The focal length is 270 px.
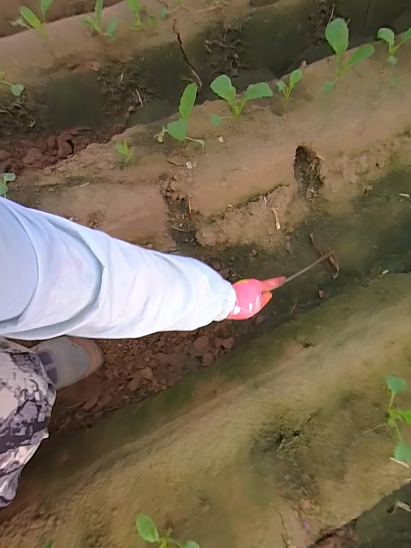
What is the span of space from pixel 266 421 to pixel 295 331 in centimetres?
18.4

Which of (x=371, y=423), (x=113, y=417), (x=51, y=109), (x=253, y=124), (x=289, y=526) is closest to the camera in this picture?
(x=289, y=526)

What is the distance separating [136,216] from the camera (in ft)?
1.789

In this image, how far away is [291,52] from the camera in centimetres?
81.2

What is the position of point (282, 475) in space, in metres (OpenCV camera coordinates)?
(0.119, 0.309, 0.424)

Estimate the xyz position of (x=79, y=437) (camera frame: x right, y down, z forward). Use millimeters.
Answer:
(-230, 299, 508)

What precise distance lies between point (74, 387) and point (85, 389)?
0.079 ft

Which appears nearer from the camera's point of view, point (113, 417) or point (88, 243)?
point (88, 243)

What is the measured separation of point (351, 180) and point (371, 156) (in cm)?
7.0

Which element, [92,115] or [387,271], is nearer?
[387,271]

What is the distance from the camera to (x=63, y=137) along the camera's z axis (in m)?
0.759

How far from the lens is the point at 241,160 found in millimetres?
564

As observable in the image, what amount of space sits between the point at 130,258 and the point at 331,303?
0.466 meters

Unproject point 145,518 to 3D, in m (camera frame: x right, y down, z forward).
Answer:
(-0.077, 0.313, 0.356)

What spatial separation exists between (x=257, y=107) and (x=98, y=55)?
0.480 metres

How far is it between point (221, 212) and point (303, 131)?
24.9 centimetres

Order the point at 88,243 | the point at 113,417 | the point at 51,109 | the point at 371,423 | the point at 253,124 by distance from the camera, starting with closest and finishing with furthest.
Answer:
the point at 88,243 → the point at 371,423 → the point at 113,417 → the point at 253,124 → the point at 51,109

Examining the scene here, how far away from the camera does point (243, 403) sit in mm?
449

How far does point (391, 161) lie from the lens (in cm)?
65.1

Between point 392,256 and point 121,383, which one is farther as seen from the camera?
point 392,256

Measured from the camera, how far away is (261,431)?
1.444ft

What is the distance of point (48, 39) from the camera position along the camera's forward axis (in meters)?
0.728

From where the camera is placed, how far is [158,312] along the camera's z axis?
355mm
